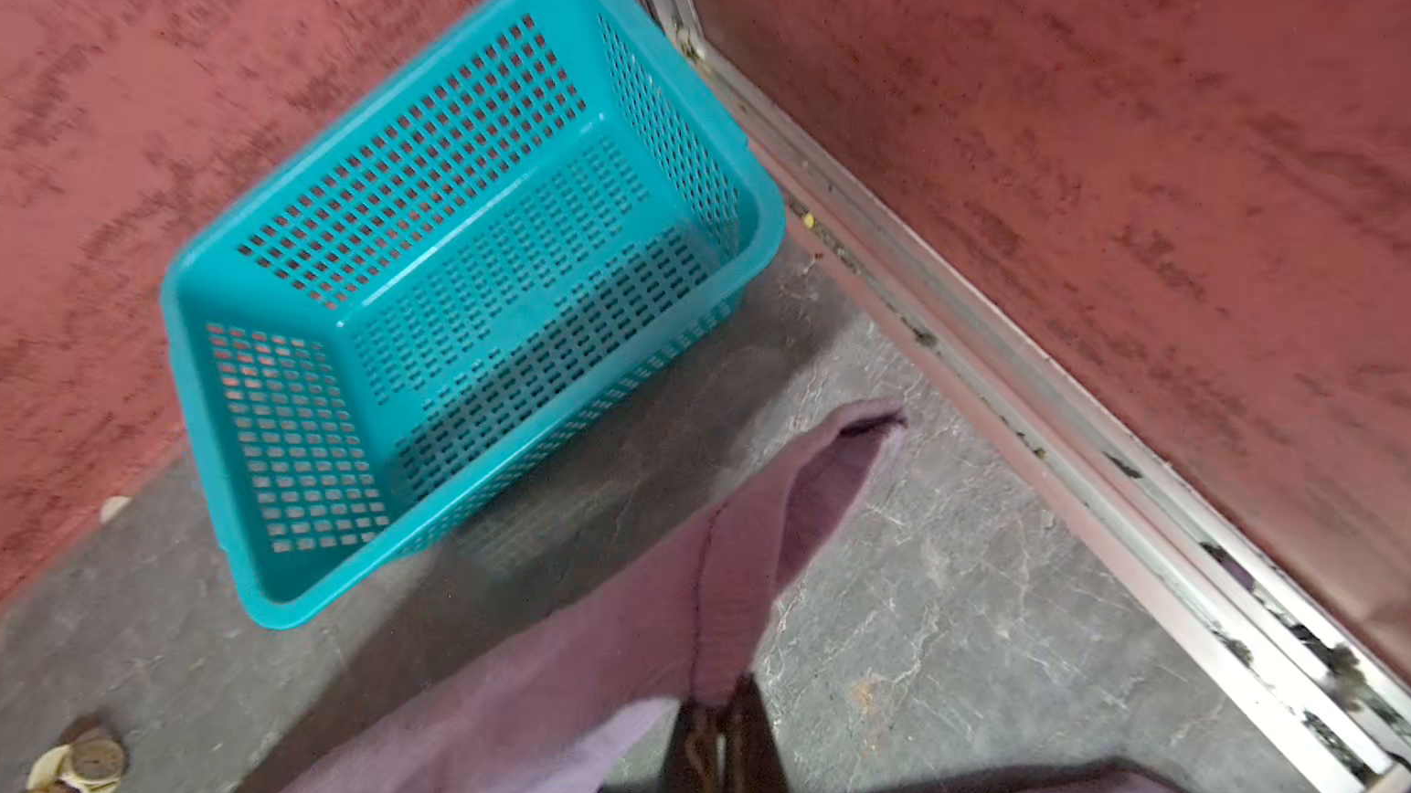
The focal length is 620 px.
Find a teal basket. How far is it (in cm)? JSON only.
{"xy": [515, 231], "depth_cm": 47.6}
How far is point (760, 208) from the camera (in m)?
0.316
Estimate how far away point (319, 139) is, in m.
0.404
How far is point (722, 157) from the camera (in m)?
0.336
